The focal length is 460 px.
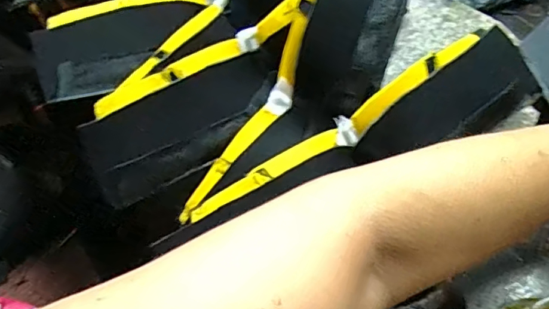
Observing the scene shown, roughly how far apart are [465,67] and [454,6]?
142 mm

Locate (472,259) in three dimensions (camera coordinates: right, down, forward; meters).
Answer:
(0.109, 0.058, 0.238)

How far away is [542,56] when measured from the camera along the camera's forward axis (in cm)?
38.9

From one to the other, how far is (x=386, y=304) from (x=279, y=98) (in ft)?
0.670

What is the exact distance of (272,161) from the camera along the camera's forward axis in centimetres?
33.5

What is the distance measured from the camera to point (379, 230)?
0.209 meters

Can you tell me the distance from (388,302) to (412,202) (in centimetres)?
5.8

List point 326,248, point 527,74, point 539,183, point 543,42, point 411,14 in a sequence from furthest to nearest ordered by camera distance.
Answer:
1. point 411,14
2. point 543,42
3. point 527,74
4. point 539,183
5. point 326,248

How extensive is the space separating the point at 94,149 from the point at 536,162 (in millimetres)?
286

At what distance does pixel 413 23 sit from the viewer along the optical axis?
1.462ft

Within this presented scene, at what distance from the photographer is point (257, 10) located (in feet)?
1.395

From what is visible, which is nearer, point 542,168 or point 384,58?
point 542,168

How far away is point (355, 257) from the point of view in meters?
0.200

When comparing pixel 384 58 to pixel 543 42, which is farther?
pixel 543 42

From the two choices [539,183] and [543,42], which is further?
[543,42]

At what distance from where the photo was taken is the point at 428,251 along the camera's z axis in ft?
0.729

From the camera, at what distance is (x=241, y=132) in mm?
374

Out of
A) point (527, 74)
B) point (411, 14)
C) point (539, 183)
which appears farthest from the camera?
point (411, 14)

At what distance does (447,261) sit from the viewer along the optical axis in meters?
0.231

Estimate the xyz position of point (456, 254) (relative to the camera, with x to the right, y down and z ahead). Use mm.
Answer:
(97, 53, 230)

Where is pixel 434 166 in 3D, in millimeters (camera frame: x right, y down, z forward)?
(83, 6, 227)

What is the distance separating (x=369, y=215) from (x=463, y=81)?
194 millimetres

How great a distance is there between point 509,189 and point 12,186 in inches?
26.53
